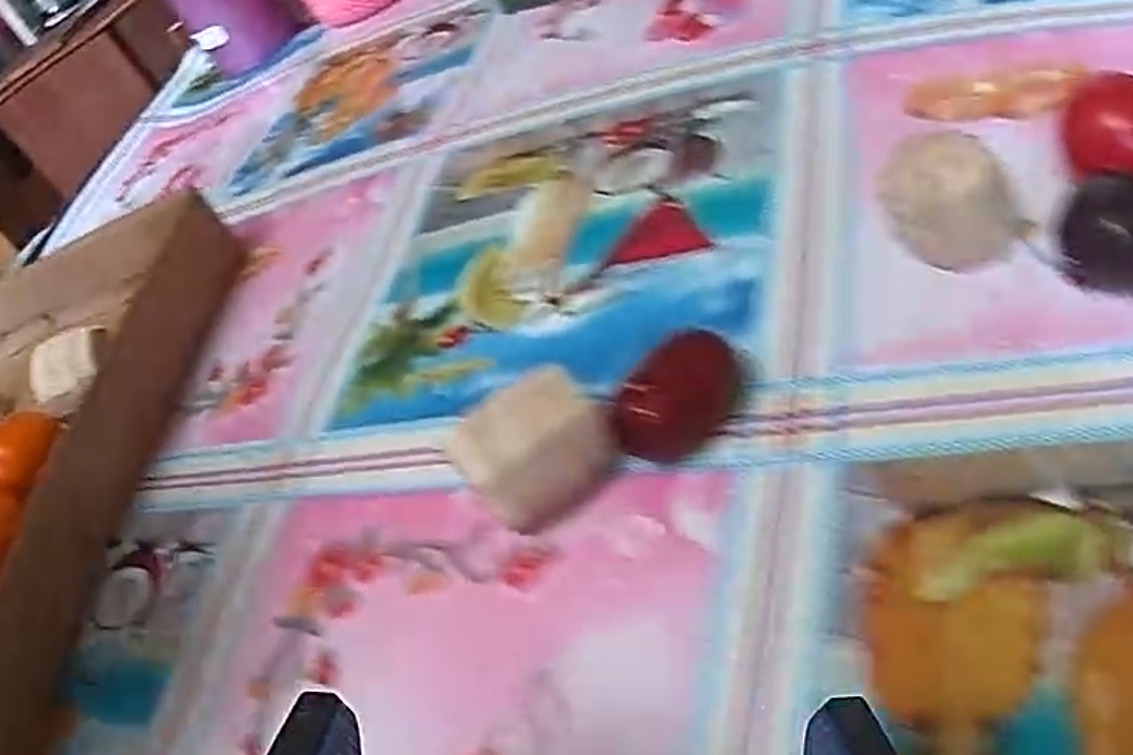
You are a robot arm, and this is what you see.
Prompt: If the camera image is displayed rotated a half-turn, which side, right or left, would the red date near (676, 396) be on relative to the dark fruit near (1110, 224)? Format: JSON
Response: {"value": "right"}

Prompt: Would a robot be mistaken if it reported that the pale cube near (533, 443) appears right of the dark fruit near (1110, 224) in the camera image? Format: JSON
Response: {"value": "yes"}

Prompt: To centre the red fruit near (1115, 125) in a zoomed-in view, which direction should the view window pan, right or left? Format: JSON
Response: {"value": "right"}

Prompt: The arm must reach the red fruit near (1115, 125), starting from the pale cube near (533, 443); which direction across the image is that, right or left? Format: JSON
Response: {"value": "right"}

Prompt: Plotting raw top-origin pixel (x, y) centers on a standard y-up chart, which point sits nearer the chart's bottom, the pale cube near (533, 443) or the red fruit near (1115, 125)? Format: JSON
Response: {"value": "the red fruit"}

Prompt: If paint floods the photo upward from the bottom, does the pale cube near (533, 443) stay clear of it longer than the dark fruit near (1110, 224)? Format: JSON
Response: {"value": "no"}

